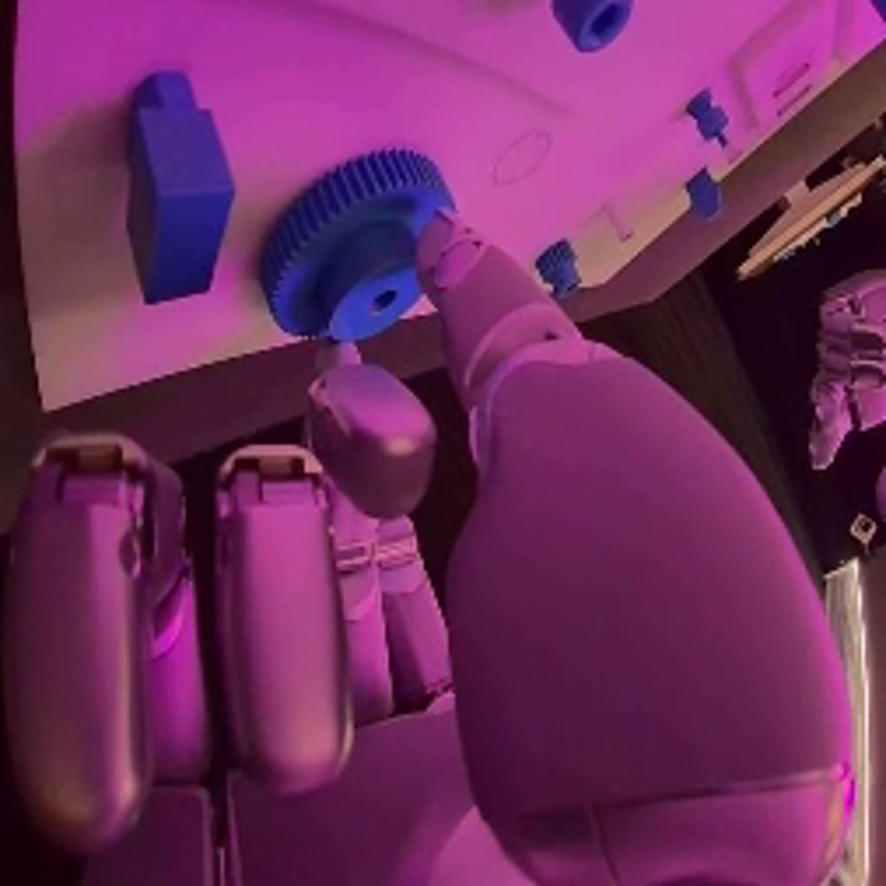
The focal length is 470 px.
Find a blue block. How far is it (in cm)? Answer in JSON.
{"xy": [176, 180], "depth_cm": 5.4}
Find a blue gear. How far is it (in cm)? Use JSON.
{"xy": [355, 243], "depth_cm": 11.4}
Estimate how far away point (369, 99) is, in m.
0.09
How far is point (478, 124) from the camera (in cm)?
12.1
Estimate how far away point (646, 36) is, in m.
0.12
